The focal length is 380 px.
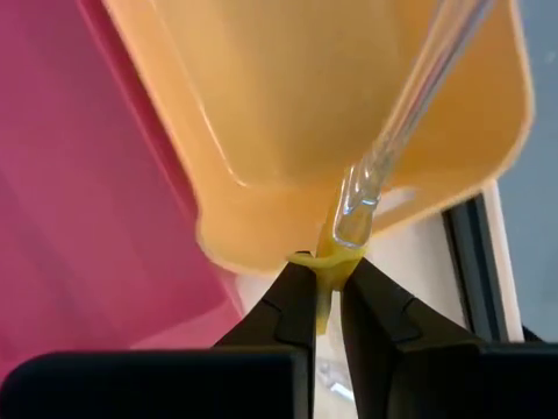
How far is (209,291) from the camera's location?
237 millimetres

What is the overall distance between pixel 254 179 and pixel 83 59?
0.347 feet

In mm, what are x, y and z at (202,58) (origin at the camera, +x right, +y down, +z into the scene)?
(-40, -79, 200)

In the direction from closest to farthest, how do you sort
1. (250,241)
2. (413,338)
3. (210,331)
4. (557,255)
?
(413,338) < (250,241) < (210,331) < (557,255)

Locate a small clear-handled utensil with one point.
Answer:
(392, 128)

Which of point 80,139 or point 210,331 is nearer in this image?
point 80,139

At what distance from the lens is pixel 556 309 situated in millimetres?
1415

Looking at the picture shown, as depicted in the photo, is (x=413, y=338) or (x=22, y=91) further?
(x=22, y=91)

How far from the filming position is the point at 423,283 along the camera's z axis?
255mm

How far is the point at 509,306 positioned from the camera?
0.27 meters

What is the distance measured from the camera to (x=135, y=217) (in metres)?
0.22

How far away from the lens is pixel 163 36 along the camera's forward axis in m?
0.19

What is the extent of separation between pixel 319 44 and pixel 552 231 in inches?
58.06

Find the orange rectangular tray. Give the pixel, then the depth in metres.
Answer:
(309, 105), 0.216 metres

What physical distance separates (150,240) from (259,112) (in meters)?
0.10

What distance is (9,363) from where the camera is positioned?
233 mm

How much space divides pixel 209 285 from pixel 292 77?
13.3 centimetres

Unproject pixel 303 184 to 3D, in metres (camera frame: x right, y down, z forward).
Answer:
(0.015, -0.015, 0.223)

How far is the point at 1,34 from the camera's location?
0.609ft
